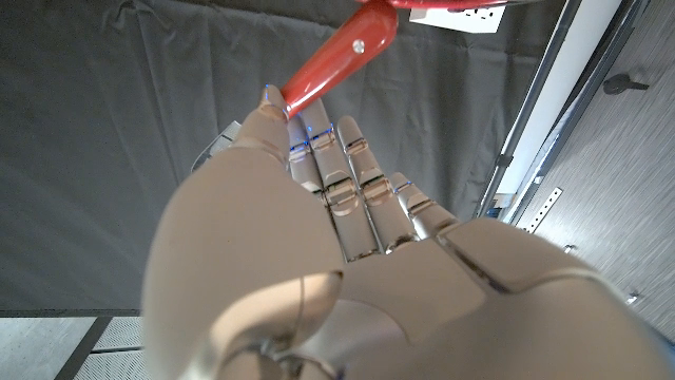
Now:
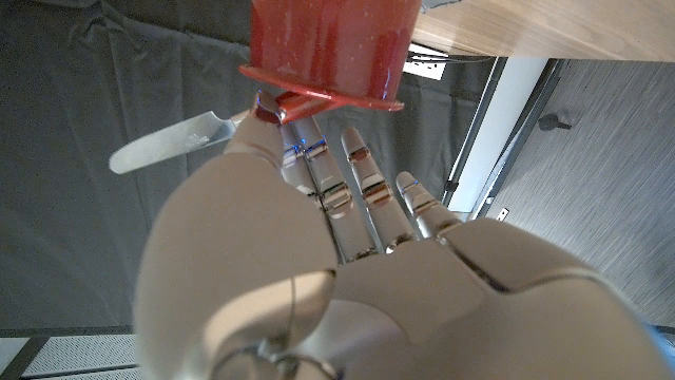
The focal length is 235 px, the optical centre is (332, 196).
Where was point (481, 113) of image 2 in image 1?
[544, 71]
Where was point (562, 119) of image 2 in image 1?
[636, 79]
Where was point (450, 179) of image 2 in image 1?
[503, 153]
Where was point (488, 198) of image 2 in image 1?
[537, 178]
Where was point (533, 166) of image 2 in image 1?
[595, 137]
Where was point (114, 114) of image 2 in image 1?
[149, 101]
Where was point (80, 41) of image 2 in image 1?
[113, 27]
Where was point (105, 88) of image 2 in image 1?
[139, 74]
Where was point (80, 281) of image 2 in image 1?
[131, 266]
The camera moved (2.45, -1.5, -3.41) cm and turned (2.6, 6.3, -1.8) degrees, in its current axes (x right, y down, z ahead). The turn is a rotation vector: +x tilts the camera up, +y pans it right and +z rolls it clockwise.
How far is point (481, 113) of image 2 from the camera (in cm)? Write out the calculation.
In image 1: (544, 71)
Lens distortion: small, but non-square pixels can throw off triangulation
Estimated depth ≈ 59.0 cm
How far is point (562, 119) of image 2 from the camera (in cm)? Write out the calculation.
In image 1: (636, 79)
Lens distortion: small, but non-square pixels can throw off triangulation
Estimated depth ≈ 125.7 cm
